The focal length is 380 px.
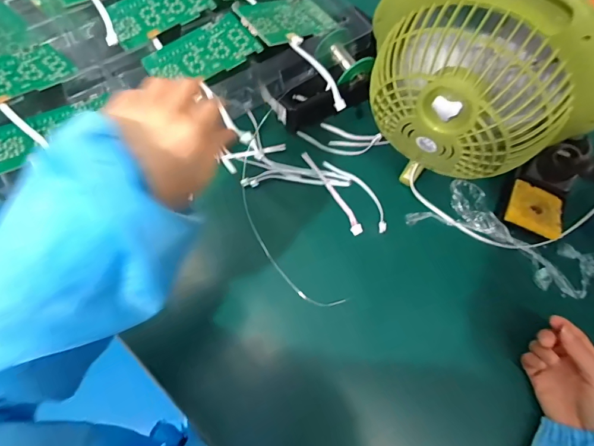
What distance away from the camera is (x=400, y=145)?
0.455 m

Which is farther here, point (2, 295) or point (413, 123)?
point (413, 123)

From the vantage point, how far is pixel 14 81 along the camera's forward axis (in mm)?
414

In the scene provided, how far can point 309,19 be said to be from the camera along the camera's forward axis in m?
0.507

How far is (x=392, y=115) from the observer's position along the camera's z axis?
0.411 meters

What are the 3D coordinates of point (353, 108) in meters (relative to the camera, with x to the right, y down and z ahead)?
(0.087, -0.180, 0.578)

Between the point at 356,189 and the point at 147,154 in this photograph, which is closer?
the point at 147,154

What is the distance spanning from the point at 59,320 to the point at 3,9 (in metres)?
0.507

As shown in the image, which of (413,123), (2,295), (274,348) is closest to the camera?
(2,295)

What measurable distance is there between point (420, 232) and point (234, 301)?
0.820 feet

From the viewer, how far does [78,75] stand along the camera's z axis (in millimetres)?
435

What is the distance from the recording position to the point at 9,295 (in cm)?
22.1

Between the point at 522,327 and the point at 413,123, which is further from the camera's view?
the point at 522,327

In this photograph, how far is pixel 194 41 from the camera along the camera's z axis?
1.518ft

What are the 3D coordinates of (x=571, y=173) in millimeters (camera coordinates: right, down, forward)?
(333, -61, 461)

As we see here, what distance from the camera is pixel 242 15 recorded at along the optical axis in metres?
0.468

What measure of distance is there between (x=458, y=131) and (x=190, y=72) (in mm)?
312

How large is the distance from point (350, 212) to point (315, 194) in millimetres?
53

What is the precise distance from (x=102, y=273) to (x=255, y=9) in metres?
0.405

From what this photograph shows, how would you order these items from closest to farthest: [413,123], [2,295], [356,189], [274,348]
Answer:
[2,295]
[413,123]
[274,348]
[356,189]

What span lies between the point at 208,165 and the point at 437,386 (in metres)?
0.359

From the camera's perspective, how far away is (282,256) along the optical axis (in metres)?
0.469

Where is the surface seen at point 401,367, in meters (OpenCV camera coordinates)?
(0.122, 0.167, 0.455)
